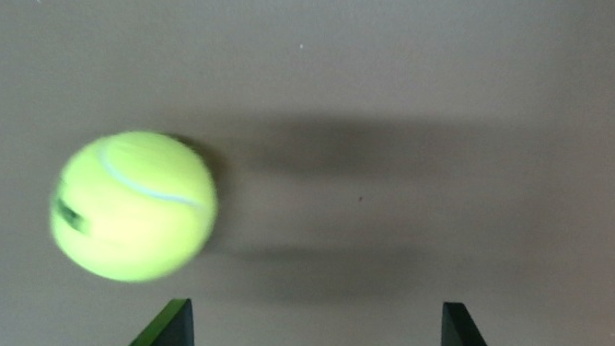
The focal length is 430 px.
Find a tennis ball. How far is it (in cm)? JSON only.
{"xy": [134, 206], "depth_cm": 17.2}
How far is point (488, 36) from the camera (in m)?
0.203
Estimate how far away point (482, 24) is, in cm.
20.1
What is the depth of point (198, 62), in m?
0.209
